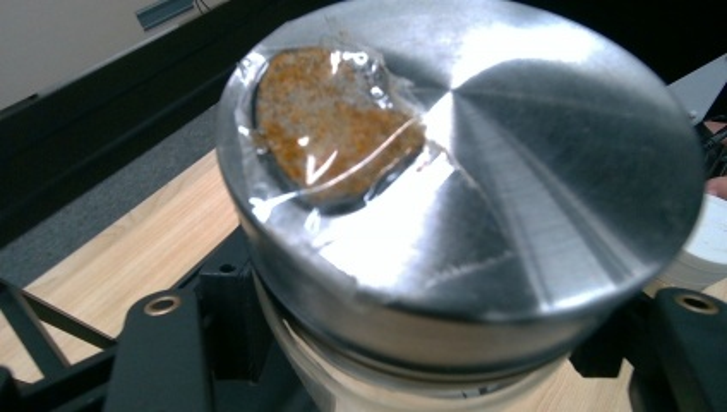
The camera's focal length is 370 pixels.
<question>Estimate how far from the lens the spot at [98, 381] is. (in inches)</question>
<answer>~2.6 inches</answer>
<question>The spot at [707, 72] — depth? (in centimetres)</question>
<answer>~43.3 centimetres</answer>
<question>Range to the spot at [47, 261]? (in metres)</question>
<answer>~1.132 metres</answer>
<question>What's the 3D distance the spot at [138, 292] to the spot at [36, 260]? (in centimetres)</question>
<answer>~109.3 centimetres</answer>
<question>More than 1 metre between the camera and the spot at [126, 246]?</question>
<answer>no</answer>
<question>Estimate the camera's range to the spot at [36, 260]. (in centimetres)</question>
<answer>~113.8 centimetres</answer>
